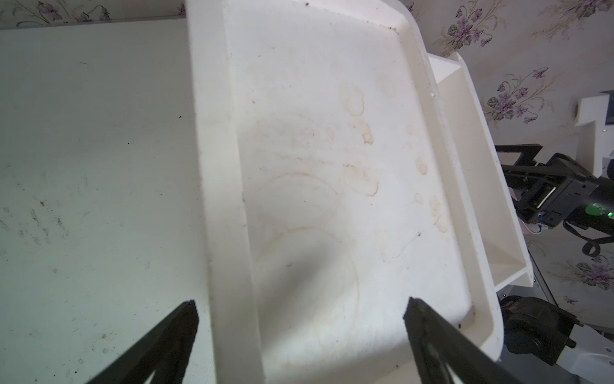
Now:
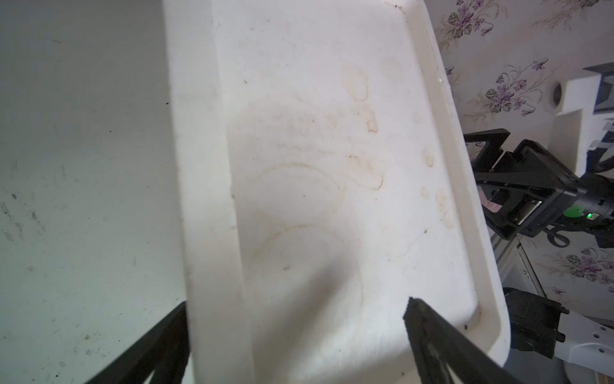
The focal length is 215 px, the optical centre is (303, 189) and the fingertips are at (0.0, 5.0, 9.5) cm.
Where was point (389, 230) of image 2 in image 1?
[384, 233]
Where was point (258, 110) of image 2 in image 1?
[265, 126]
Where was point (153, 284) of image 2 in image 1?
[165, 285]
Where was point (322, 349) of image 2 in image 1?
[321, 339]
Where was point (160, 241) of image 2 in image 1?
[171, 245]
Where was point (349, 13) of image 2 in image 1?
[347, 38]
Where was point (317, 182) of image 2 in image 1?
[317, 189]
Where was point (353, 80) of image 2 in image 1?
[350, 98]
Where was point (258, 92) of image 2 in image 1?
[264, 110]
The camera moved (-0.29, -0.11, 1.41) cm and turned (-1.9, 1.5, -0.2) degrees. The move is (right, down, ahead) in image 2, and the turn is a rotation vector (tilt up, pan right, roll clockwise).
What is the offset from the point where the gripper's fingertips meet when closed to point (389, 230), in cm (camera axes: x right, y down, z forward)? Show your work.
Same point in image 1: (384, 233)
Lens distortion: small
Without the rotation = (384, 233) rotated by (1.9, -1.5, 0.2) degrees = (377, 226)
Parallax in x = 377 - 389 = -12 px
Pixels from centre = 377 - 303 = 74 px
Depth = (focal length * move right - pixels from centre * move ahead) / parallax = (215 * (-0.29) - 74 * 1.41) / (-12) = (-62.35 - 104.34) / (-12) = -166.69 / (-12) = 13.9 cm
Right of the camera = (x - centre x) * depth / focal length = (389 - 303) * 13.9 / 215 = 5.6 cm
Down from the camera = (y - centre y) * depth / focal length = (230 - 189) * 13.9 / 215 = 2.7 cm
Offset = (right, down, depth) - fingertips = (5.6, 2.7, 13.9) - (0.0, 5.0, 9.5) = (5.6, -2.3, 4.4) cm
Would closing now pinch that exact spot? no
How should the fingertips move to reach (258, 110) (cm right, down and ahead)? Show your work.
Same point in image 1: (265, 126)
Lens distortion: small
Without the rotation = (265, 126) rotated by (1.9, -1.5, 0.2) degrees = (259, 118)
Parallax in y = 118 - 110 = 8 px, too small to triangulate
Estimated depth: about 10.8 cm
Right of the camera: about -2.2 cm
Down from the camera: about -3.7 cm
Offset = (right, down, depth) - fingertips = (-2.2, -3.7, 10.8) - (0.0, 5.0, 9.5) = (-2.2, -8.7, 1.3) cm
Would closing now pinch that exact spot? no
